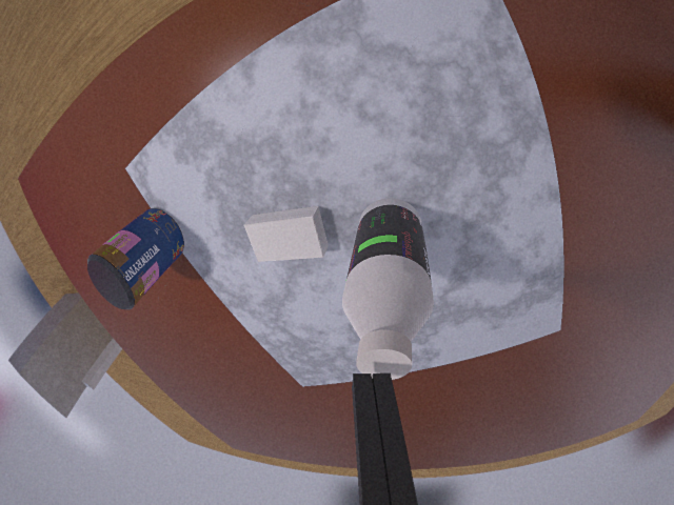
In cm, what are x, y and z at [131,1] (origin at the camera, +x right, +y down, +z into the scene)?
(-87.3, -106.5, 65.5)

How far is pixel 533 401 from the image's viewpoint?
1.356 ft

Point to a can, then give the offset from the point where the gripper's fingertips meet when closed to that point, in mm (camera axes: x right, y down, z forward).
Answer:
(136,258), offset (-222, -59, 107)

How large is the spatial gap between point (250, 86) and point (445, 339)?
35.9 cm

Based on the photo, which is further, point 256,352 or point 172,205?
point 256,352

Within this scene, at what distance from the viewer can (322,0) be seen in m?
0.165

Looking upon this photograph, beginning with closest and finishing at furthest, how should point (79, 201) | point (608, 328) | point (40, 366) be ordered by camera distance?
point (608, 328), point (79, 201), point (40, 366)

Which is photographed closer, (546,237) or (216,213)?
(546,237)

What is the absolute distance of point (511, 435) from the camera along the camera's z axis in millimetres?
509

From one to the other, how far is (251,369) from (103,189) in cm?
38.1

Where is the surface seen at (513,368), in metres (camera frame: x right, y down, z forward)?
(0.272, 0.180, 0.362)

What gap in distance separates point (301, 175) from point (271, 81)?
0.090 meters

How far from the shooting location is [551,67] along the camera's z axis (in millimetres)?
157

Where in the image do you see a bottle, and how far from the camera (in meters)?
(388, 286), 0.161 meters

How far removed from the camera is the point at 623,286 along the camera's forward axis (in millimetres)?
248

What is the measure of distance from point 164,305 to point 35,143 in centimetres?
214.4

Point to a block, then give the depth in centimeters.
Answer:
(288,235), 26.6 centimeters

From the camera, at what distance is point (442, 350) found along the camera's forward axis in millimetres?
356

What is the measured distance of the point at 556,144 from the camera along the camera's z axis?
0.191 m

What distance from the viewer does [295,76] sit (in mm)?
205
